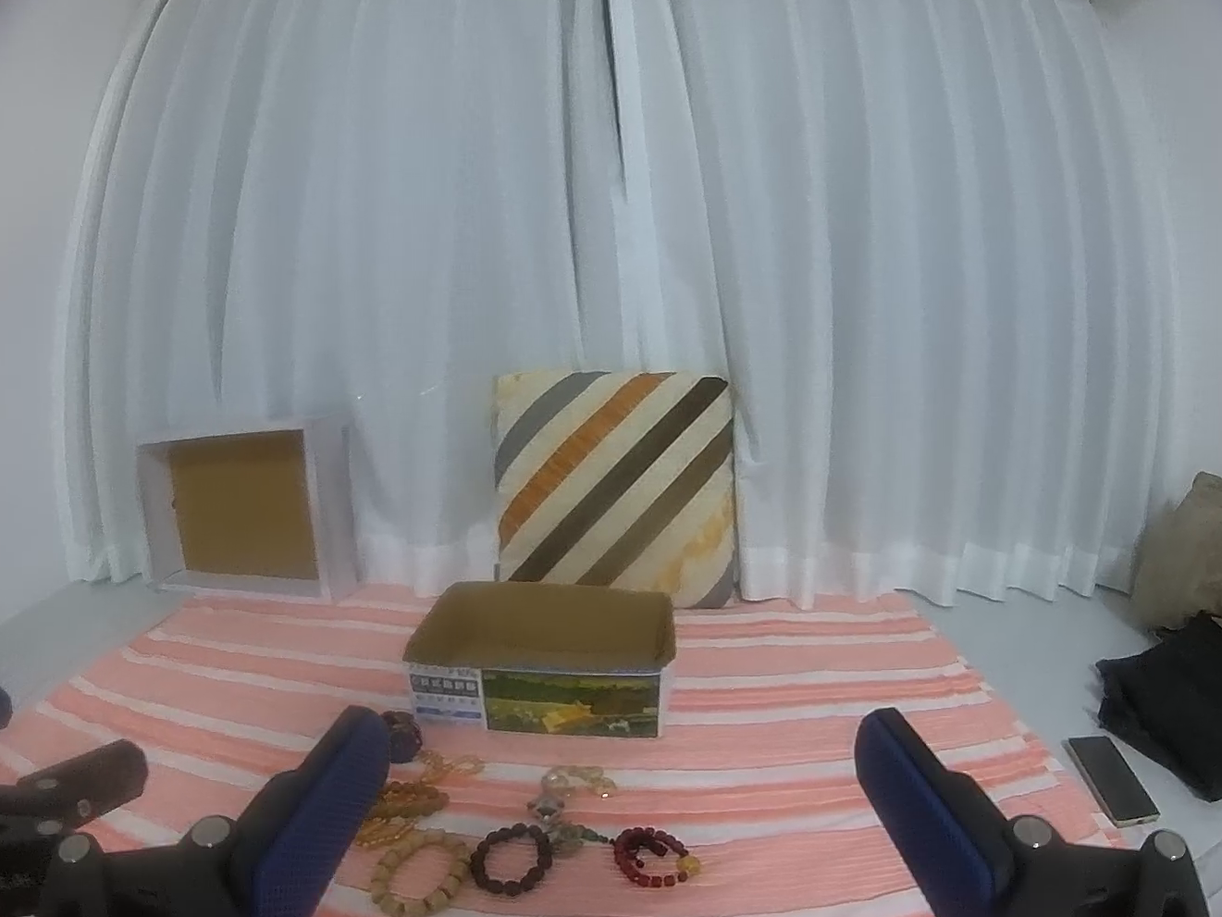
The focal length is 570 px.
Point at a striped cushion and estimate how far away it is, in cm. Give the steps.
Position in the image: (611, 466)
Endpoints: (498, 489), (732, 489)
Apparent size = 732 - 498 = 234 px
Real size ≈ 37.4 cm
Distance from the camera = focal length · real size / apparent size = 570 · 37.4 / 234 = 91.1 cm
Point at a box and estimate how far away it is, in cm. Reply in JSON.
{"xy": [586, 675], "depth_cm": 54.7}
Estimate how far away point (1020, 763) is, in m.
0.469
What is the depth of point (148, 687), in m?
0.547
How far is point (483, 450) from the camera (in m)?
0.918
